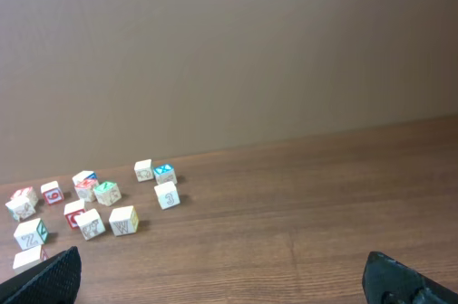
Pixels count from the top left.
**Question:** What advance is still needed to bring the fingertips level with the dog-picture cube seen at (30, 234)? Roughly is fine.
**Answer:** 263 mm

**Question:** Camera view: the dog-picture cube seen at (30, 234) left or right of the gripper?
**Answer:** left

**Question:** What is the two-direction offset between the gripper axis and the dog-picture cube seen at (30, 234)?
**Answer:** 279 mm left, 205 mm down

